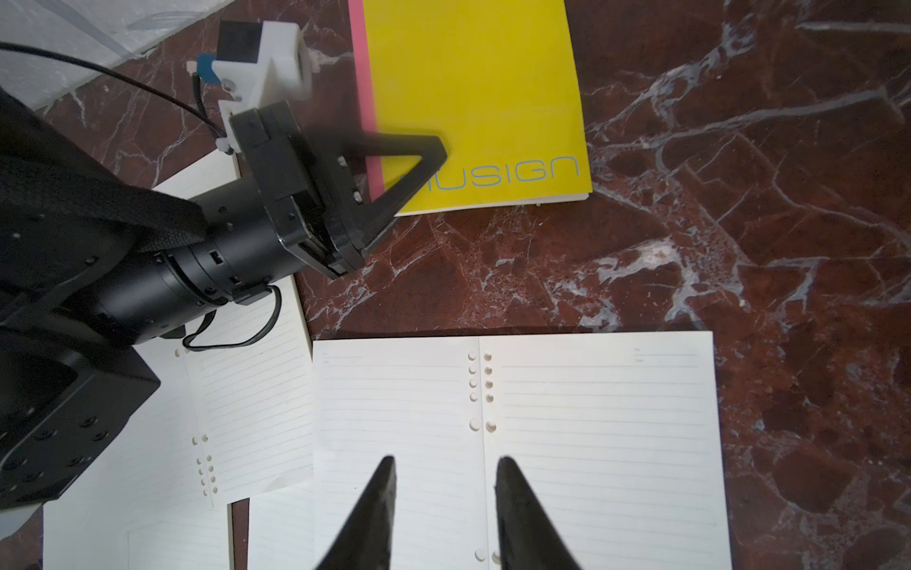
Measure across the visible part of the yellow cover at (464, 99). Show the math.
Actual span ≈ 14.4 cm
Edge pixels: (361, 110), (578, 87)
Span in pixels = √((578 - 361)² + (110 - 87)²) = 218 px
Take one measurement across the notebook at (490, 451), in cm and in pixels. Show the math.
Actual span ≈ 30.4 cm
Edge pixels: (314, 451), (720, 451)
Span in pixels = 720 - 314 = 406 px
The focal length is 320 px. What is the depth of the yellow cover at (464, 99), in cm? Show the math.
Distance = focal length · actual span / span in pixels = 320 · 14.4 / 218 = 21.1 cm
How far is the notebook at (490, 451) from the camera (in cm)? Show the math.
Distance = focal length · actual span / span in pixels = 320 · 30.4 / 406 = 24.0 cm
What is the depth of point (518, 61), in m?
0.213
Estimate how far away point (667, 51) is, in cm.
22.2
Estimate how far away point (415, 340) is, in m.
0.264
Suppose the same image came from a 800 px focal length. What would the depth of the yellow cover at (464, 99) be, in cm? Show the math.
Distance = focal length · actual span / span in pixels = 800 · 14.4 / 218 = 52.8 cm
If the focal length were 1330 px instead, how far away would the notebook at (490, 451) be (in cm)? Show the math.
Distance = focal length · actual span / span in pixels = 1330 · 30.4 / 406 = 99.6 cm
